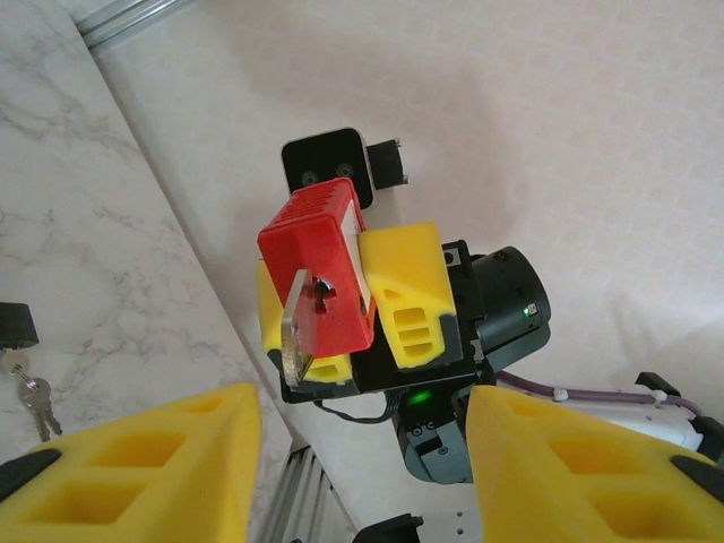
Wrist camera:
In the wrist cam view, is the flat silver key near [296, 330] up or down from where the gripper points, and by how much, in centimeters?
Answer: up 1.5 centimeters
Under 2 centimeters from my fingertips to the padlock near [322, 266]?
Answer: no
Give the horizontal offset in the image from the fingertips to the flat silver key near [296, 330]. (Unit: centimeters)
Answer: left 1.5 centimeters
